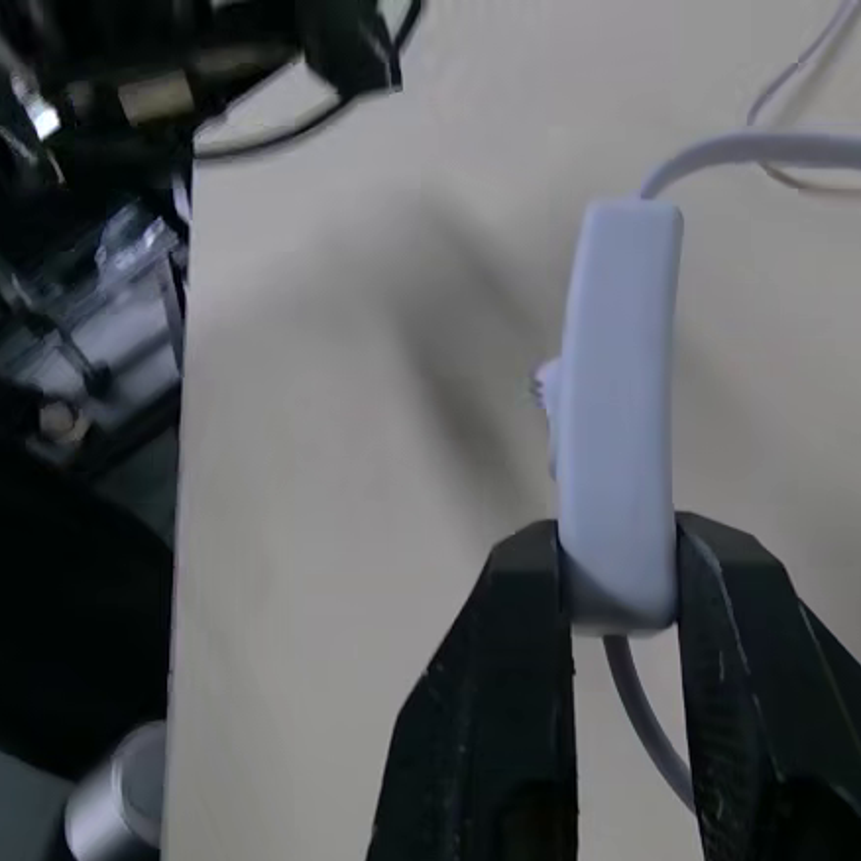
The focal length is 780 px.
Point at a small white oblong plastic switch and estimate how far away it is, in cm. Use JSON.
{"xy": [618, 531], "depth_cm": 8.9}
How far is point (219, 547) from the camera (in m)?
0.298
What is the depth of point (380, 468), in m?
0.276
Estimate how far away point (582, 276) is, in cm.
10.3
